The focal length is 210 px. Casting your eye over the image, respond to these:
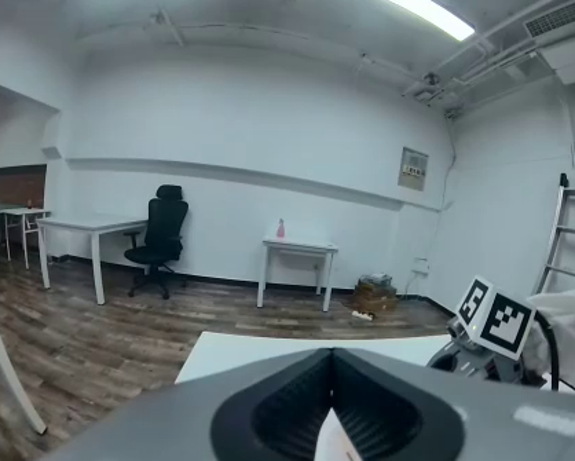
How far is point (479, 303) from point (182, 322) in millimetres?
1871

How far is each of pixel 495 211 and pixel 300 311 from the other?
7.524ft

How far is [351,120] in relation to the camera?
215.2 cm

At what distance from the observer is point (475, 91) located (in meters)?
1.67

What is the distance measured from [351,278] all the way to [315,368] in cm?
252.3

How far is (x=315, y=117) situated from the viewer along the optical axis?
213.7 cm

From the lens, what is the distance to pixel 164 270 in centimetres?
233.1

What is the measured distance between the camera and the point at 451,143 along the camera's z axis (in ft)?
7.17

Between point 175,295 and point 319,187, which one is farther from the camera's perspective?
point 319,187

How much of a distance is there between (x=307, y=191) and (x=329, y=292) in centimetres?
111.2

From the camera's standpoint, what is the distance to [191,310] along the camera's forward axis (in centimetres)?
174.5

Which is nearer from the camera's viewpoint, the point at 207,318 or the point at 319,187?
the point at 207,318

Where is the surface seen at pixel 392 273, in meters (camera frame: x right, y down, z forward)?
(1.339, 0.539, 2.396)

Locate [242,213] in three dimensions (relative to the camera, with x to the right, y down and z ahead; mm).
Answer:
(-490, -182, 2306)

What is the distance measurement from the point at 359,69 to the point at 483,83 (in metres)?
1.51

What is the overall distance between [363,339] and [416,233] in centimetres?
158.6

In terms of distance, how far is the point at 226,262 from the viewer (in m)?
2.36

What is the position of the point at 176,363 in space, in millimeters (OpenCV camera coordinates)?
(-720, 799, 1098)

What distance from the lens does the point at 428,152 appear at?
221.1cm

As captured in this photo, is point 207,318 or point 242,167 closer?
point 207,318

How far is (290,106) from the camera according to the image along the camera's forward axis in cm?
211.3
